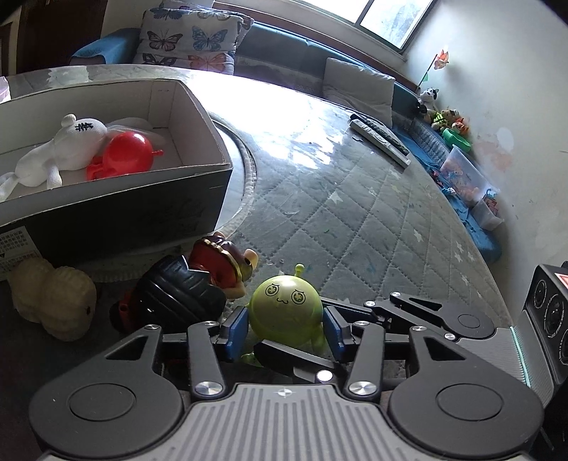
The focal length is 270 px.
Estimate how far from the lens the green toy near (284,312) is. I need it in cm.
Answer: around 14.3 cm
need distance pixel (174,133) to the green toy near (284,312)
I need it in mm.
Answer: around 253 mm
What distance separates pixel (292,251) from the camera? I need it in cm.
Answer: around 24.5 cm
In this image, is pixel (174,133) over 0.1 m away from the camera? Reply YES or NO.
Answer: YES
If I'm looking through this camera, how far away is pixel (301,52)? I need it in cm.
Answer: around 147.3 cm
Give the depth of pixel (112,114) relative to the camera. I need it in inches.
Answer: around 9.0 in
